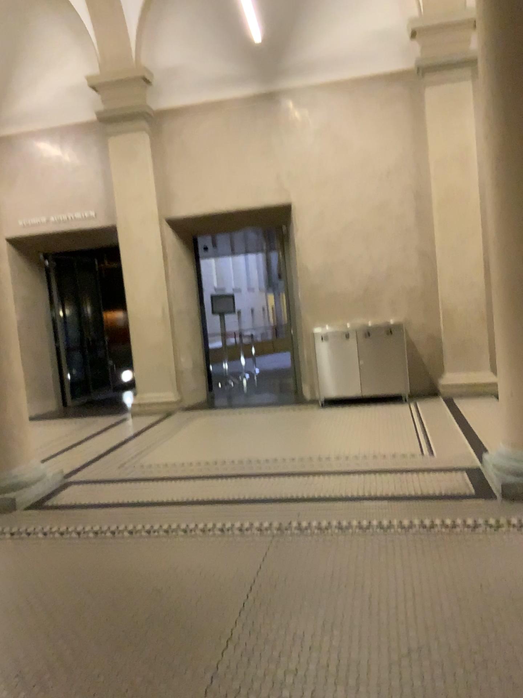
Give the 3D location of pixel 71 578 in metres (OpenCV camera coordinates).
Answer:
(-1.06, 1.32, 3.25)

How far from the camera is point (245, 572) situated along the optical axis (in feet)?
10.3

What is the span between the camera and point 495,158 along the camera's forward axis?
151 inches

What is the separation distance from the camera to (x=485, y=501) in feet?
12.6

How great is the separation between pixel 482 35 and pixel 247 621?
3.87 meters

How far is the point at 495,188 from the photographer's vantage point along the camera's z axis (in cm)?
388

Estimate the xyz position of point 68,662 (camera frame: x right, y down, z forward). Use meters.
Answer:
(-0.81, 1.35, 2.46)

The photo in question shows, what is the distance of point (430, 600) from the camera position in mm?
2678

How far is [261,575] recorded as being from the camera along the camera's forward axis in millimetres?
3086

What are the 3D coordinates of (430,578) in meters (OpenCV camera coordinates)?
(0.84, 1.17, 2.88)

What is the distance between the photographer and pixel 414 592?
277 cm

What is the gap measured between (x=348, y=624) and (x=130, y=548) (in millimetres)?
1597

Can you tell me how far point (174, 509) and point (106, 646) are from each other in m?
1.67

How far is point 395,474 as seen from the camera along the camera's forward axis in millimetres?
4543

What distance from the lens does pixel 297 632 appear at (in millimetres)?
2525

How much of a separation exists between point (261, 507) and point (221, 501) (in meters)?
0.36
